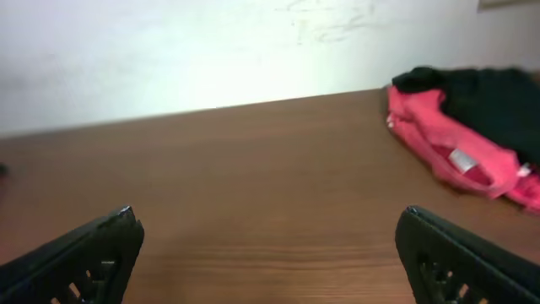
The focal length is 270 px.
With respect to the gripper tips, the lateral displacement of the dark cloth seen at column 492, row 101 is 0.279 m to the right.
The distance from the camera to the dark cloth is 0.339 m.
